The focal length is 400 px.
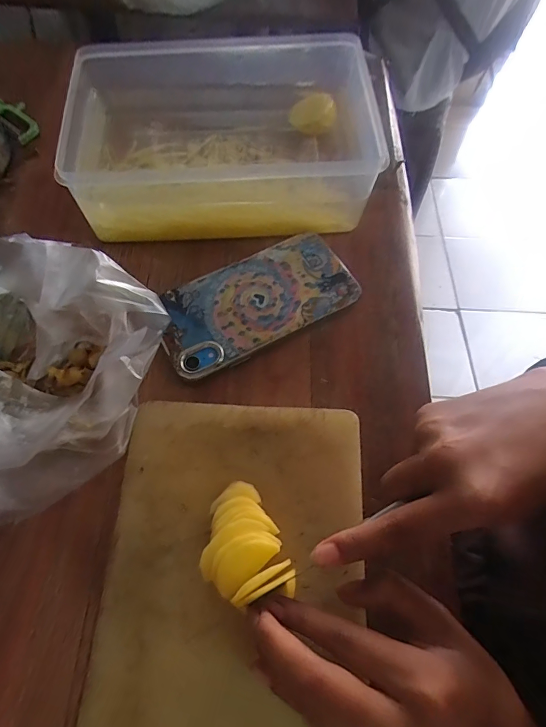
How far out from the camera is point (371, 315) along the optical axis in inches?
12.42

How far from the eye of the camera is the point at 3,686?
195 mm

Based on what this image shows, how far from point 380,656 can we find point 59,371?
0.238 metres

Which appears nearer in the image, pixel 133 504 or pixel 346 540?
pixel 346 540

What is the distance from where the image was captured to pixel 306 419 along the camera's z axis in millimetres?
267

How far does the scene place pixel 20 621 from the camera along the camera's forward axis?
21.1 centimetres

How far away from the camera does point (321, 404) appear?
0.279 m

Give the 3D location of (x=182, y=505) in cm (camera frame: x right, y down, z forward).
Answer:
(-5.5, 8.7, 23.8)

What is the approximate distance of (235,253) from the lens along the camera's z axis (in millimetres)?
345

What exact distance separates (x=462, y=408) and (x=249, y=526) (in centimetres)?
12.8

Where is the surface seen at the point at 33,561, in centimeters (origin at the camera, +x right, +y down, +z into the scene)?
(-14.3, 11.8, 22.7)

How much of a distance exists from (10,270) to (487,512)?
0.900 ft

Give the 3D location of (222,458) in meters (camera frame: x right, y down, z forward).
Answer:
(-0.032, 0.060, 0.250)

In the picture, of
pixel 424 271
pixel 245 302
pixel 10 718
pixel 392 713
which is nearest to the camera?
pixel 392 713

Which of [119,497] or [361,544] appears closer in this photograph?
[361,544]

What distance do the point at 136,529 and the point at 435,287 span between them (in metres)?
1.343

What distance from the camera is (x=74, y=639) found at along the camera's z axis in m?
0.207

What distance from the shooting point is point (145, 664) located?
0.199 meters

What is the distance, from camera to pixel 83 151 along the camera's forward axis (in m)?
0.326

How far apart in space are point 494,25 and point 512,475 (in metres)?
1.103

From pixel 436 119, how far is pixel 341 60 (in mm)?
845

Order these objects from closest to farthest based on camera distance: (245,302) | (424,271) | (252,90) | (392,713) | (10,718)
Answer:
(392,713), (10,718), (245,302), (252,90), (424,271)

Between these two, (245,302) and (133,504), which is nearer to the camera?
(133,504)
